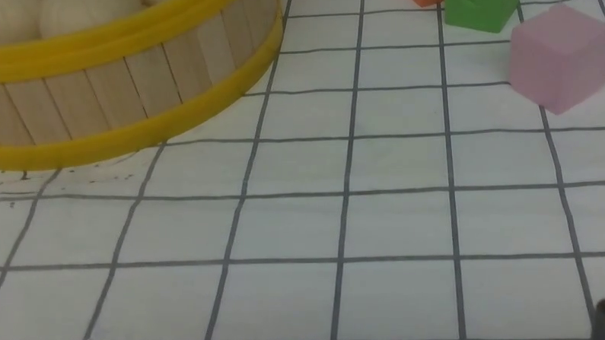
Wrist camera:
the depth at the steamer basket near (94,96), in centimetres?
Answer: approx. 33.3 centimetres
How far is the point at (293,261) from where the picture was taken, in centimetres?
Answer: approx. 28.5 centimetres
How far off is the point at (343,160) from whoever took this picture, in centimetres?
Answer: approx. 32.7 centimetres
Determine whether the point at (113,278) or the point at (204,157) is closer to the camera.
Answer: the point at (113,278)
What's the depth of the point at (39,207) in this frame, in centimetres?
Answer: approx. 34.7 centimetres
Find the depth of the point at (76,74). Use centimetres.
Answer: approx. 32.3 centimetres
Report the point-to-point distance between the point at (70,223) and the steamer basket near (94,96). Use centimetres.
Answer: approx. 6.0 centimetres
